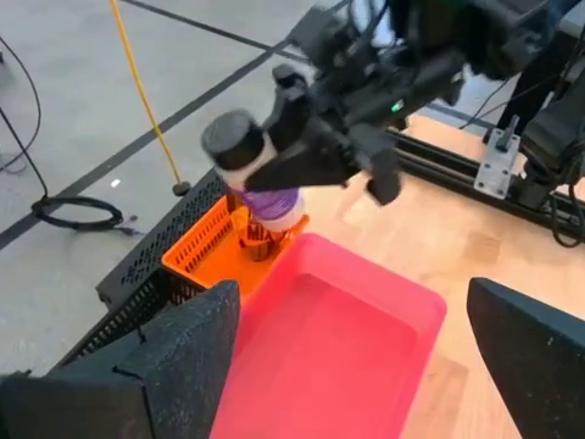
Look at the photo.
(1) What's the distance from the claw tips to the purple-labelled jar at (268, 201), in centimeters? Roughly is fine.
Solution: 25 cm
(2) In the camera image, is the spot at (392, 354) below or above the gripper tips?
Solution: below
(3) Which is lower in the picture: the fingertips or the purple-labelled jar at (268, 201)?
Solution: the fingertips
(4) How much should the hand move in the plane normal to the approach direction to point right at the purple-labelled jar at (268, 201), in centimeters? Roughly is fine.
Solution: 5 cm to the left and 5 cm down
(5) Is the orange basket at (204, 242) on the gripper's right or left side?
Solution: left
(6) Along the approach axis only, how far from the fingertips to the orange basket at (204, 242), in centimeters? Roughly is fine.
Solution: 36 cm
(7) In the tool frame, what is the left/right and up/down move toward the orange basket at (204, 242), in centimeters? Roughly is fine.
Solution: 15 cm to the left and 13 cm down
